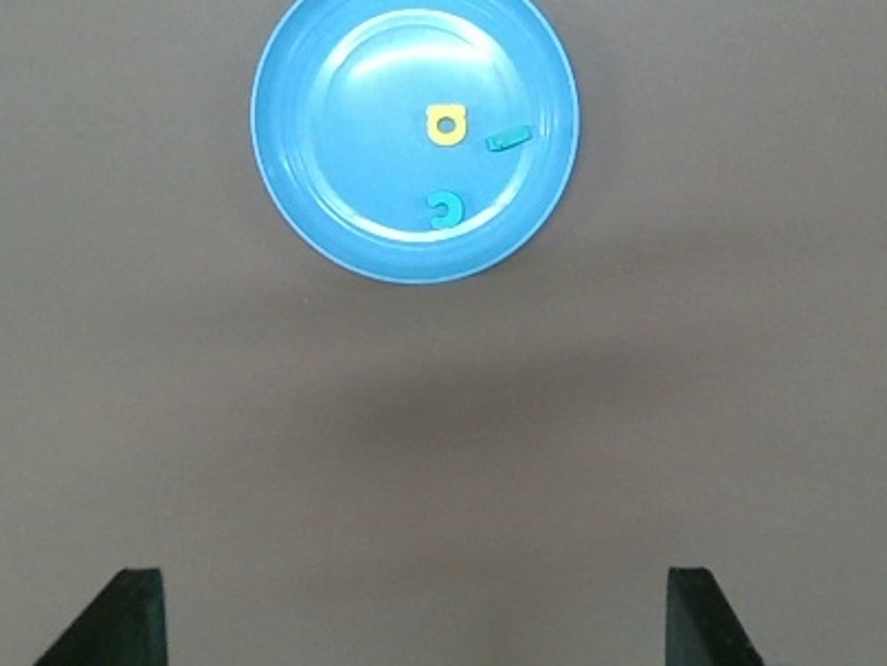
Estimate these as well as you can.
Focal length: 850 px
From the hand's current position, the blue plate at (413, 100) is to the left.
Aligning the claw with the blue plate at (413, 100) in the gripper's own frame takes 27 mm left and 132 mm up.
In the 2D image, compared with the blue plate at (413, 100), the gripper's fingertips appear lower.
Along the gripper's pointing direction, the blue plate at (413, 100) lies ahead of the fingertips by 377 mm.
